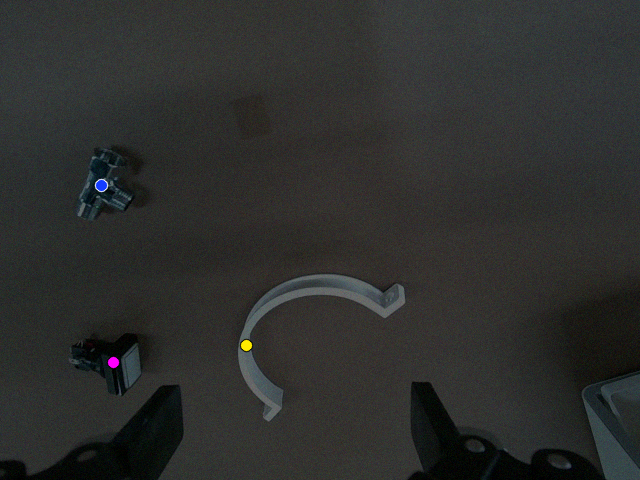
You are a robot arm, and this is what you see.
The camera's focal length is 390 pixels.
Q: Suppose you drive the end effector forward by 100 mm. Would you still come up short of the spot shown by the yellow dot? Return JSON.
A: {"result": true}
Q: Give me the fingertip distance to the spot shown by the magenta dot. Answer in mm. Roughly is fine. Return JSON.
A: {"result_mm": 272}
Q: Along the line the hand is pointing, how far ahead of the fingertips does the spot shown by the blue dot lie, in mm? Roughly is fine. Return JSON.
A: {"result_mm": 145}
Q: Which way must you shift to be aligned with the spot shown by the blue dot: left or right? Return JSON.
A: {"result": "left"}
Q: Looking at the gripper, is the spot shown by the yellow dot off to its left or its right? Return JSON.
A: {"result": "left"}
